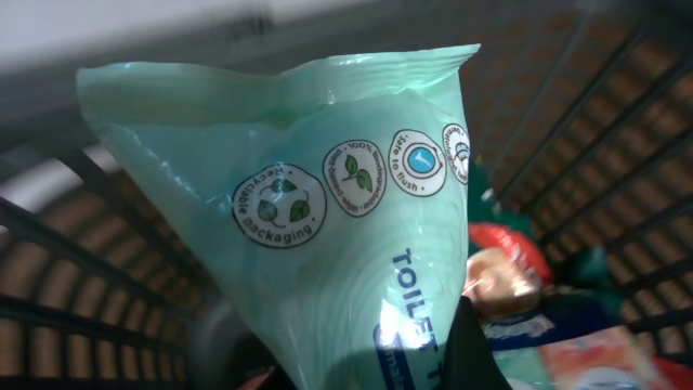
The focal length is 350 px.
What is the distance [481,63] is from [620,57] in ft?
0.32

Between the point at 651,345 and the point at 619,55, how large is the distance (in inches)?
9.24

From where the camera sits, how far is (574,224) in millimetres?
320

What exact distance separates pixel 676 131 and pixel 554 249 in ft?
0.49

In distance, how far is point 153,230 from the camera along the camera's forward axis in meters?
0.23

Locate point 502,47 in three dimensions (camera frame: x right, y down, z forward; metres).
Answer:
(0.110, -0.106, 0.249)

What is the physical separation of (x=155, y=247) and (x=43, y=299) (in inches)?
2.78

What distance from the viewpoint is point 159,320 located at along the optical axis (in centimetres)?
25.8

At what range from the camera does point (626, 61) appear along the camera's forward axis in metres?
0.25

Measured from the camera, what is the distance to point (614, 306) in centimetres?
29.7

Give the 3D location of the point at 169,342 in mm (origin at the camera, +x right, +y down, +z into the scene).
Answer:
(-138, 113, 268)

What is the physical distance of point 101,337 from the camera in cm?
20.0

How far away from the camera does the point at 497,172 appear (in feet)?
1.23

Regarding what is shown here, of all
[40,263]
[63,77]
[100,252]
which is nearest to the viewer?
[63,77]

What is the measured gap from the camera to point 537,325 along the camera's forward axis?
222 mm

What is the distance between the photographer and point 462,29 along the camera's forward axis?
22.5cm

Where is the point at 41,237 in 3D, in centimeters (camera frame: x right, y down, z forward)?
(-14.6, 2.0, 16.5)

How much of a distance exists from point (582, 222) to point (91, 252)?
0.37 m

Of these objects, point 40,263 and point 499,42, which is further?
point 499,42

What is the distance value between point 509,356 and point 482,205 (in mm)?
137

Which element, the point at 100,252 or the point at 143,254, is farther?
the point at 143,254

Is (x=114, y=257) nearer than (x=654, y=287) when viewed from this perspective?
Yes

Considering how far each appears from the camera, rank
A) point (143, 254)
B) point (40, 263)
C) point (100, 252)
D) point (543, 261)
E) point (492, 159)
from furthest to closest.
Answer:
1. point (492, 159)
2. point (543, 261)
3. point (143, 254)
4. point (100, 252)
5. point (40, 263)
